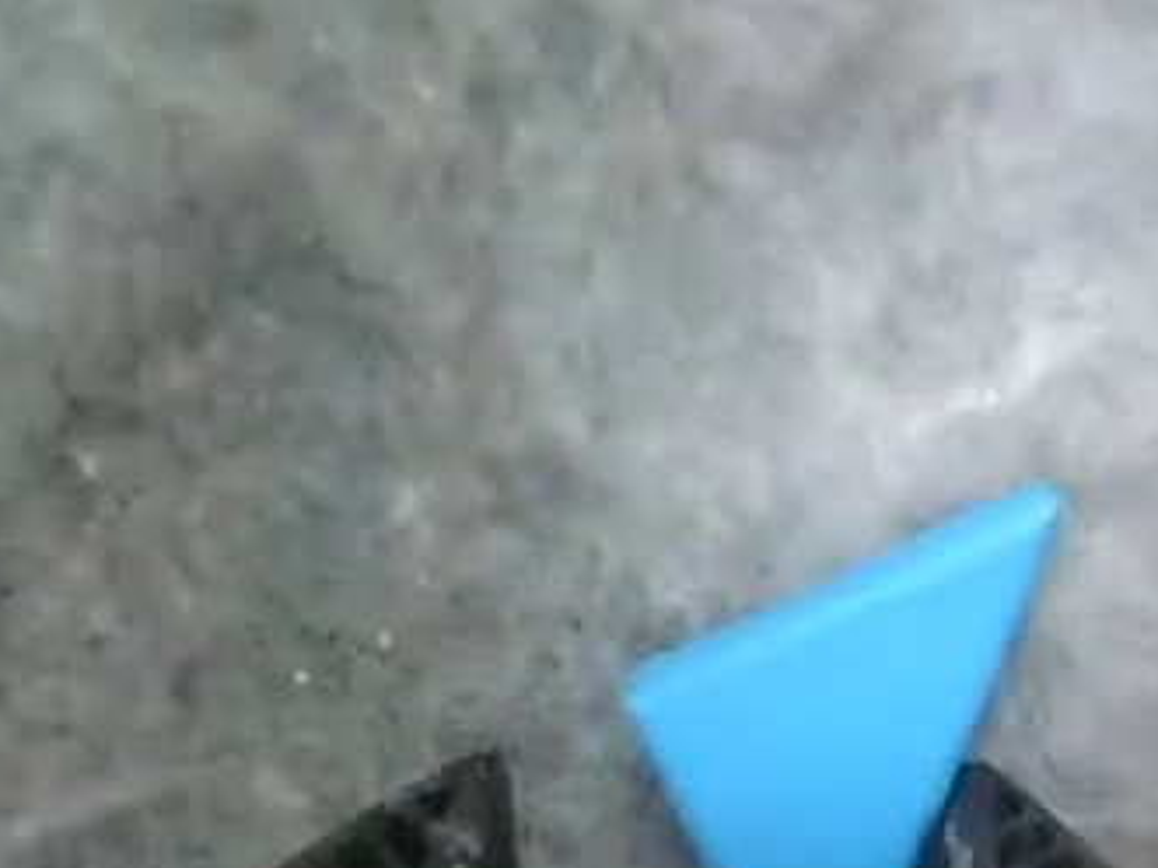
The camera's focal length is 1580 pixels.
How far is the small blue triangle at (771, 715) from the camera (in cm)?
12.0
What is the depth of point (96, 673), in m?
0.128
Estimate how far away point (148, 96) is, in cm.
12.1
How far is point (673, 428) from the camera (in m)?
0.124
